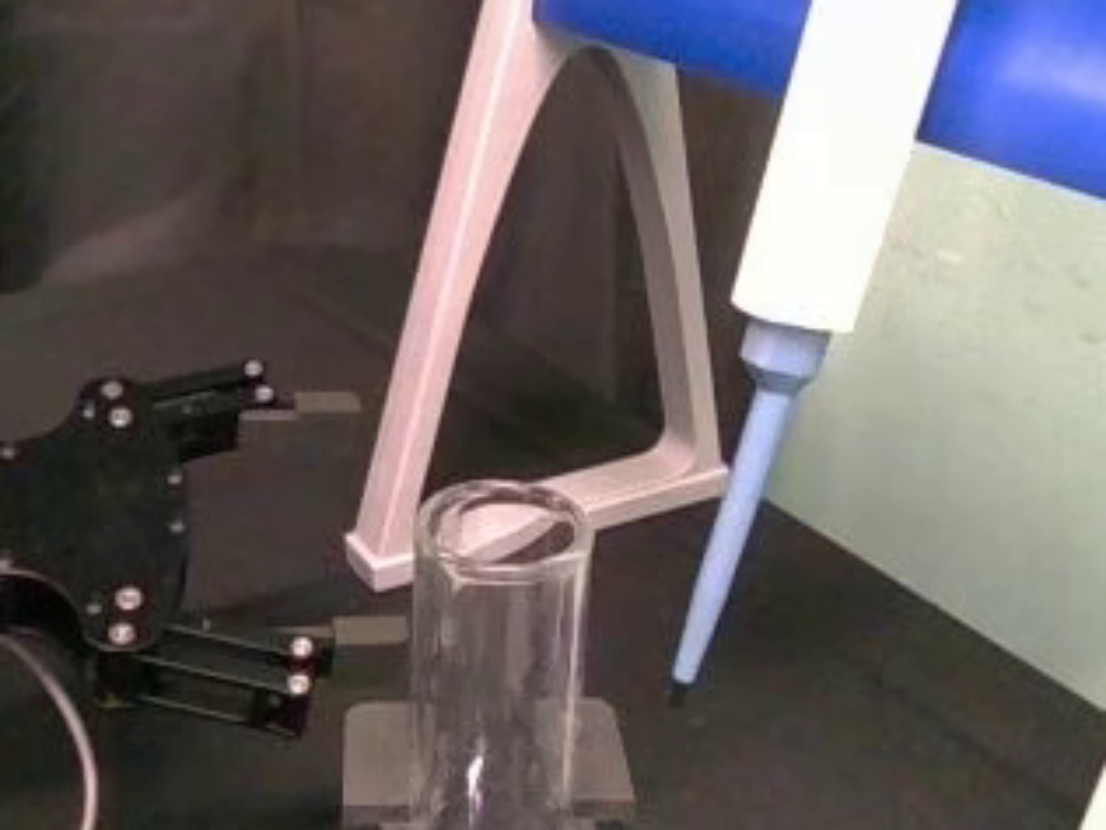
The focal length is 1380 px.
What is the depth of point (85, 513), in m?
0.34
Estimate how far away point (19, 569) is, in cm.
32.4
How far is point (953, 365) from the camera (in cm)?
84.2
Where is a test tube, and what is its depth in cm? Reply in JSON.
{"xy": [498, 600], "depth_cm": 13.8}
